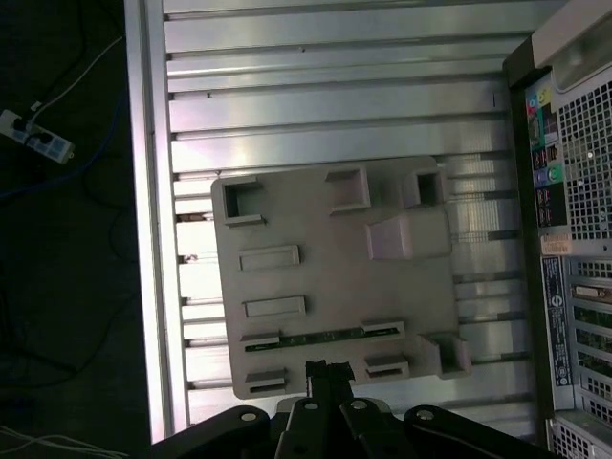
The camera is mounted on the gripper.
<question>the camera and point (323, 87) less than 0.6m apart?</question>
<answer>Yes</answer>
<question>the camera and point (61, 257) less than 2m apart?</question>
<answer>Yes</answer>
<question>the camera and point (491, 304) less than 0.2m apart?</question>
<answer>No</answer>
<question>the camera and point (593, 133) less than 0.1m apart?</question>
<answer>No</answer>
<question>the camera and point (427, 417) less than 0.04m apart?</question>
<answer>No</answer>
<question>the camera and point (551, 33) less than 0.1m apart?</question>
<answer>No</answer>
